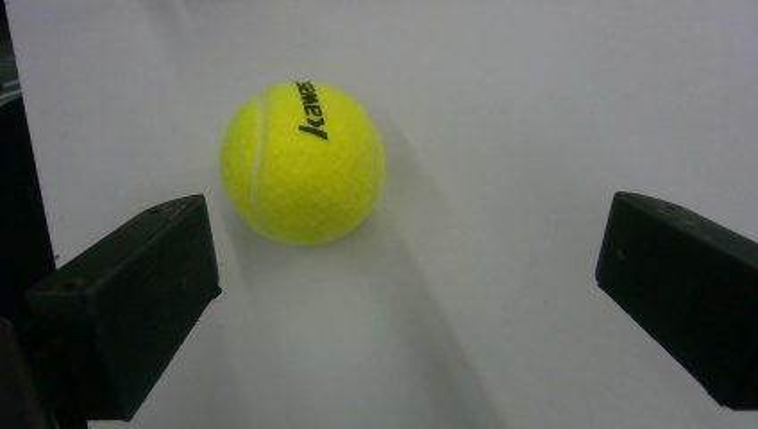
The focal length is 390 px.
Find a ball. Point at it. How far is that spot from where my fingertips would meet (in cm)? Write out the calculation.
Where the fingertips would meet: pixel (409, 236), depth ≈ 11.2 cm
Ball: pixel (301, 147), depth ≈ 13.5 cm
Ahead = object depth − fingertip depth = 13.5 − 11.2 = 2.3 cm
Right of the fingertips ≈ -3.5 cm
Down from the fingertips ≈ -3.0 cm
Distance = √(ahead² + right² + down²) = √(2.3² + (-3.5)² + (-3.0)²) = 5.2 cm
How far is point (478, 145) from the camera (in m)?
0.210
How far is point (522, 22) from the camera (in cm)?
25.3
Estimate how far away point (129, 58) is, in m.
0.238
